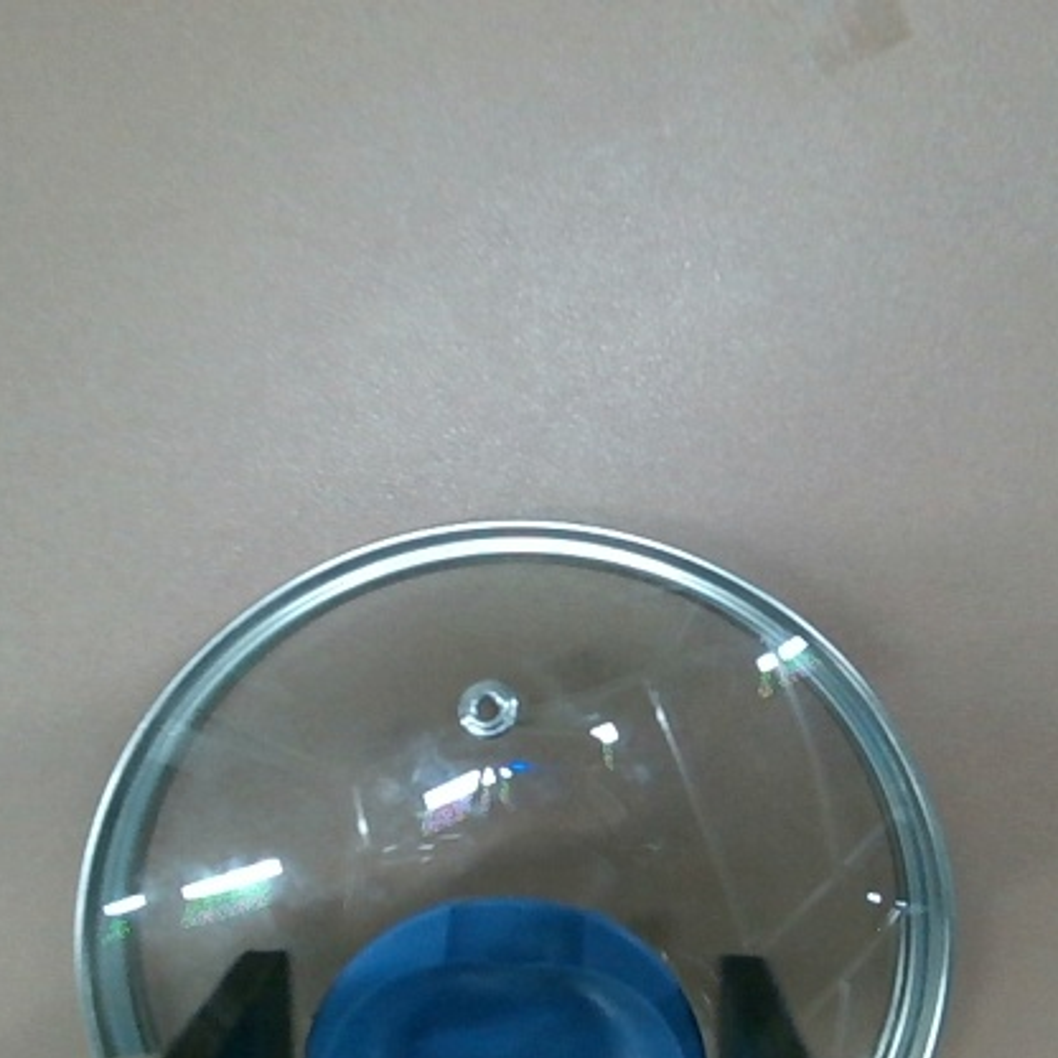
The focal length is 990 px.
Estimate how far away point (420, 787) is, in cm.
18.9
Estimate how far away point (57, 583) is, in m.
0.193
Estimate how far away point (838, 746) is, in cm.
19.1
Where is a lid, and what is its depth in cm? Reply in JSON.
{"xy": [512, 710], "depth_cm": 18.8}
